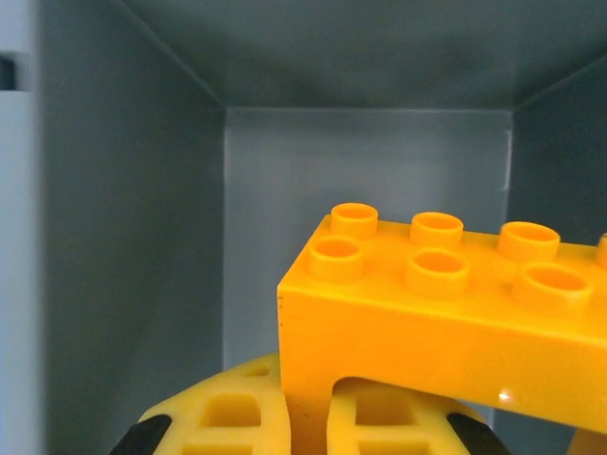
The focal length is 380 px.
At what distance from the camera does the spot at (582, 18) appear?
About 9.3 centimetres

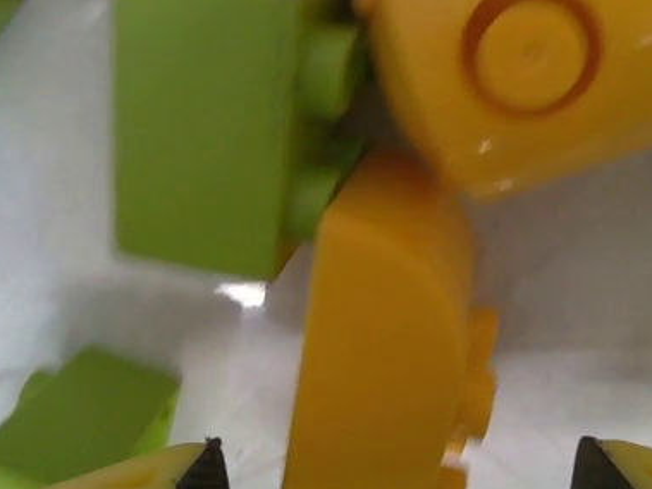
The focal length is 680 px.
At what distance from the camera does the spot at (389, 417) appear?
About 7.9 centimetres

